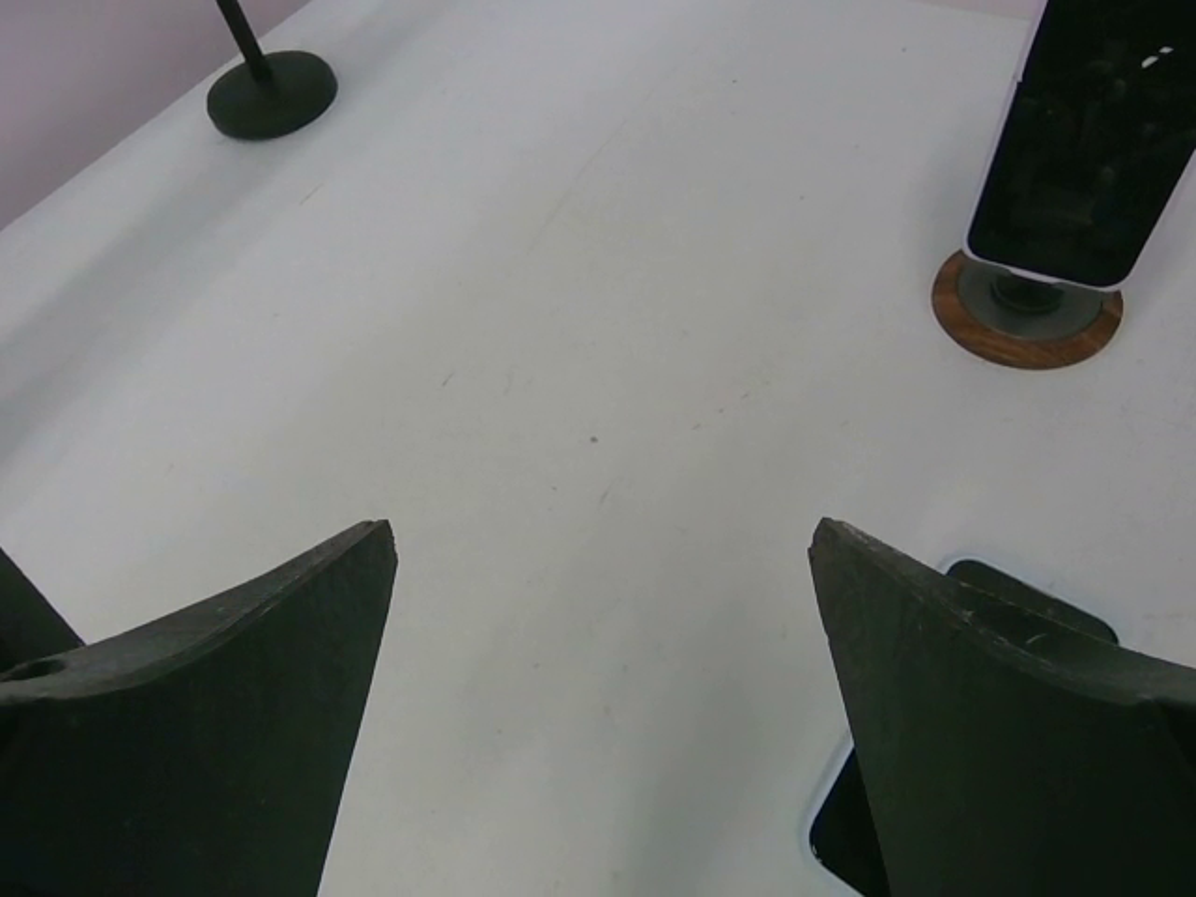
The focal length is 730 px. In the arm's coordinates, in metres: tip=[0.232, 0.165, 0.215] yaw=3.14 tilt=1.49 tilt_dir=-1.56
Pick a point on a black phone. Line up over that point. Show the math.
Black phone: pixel (1097, 135)
Going straight down, the gripper lands at: (688, 754)
Gap right in the image: about 0.193 m
Gap up in the image: about 0.202 m
Image right, in the arm's axes = (cos(yaw), sin(yaw)) = (cos(3.14), sin(3.14)) = (-1.000, 0.002)
Image up, in the arm's axes = (-sin(yaw), cos(yaw)) = (-0.002, -1.000)
Move = gap right * image right + gap up * image up = 0.193 * (-1.000, 0.002) + 0.202 * (-0.002, -1.000) = (-0.193, -0.202) m
Target = tip + move = (0.232, 0.165) + (-0.193, -0.202) = (0.039, -0.037) m
Distance to move = sqrt((-0.193)^2 + (-0.202)^2) = 0.279 m
Lined up before the move (within 0.02 m)? 0.279 >= 0.02, so no
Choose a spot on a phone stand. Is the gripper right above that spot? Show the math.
Phone stand: pixel (1019, 322)
Going straight down, the gripper lands at: (688, 754)
Gap right in the image: about 0.189 m
Gap up in the image: about 0.200 m
Image right, in the arm's axes = (cos(yaw), sin(yaw)) = (cos(3.14), sin(3.14)) = (-1.000, 0.002)
Image up, in the arm's axes = (-sin(yaw), cos(yaw)) = (-0.002, -1.000)
Move = gap right * image right + gap up * image up = 0.189 * (-1.000, 0.002) + 0.200 * (-0.002, -1.000) = (-0.189, -0.200) m
Target = tip + move = (0.232, 0.165) + (-0.189, -0.200) = (0.043, -0.035) m
Distance to move = sqrt((-0.189)^2 + (-0.200)^2) = 0.275 m
Lined up (within 0.02 m)? 0.275 >= 0.02, so no
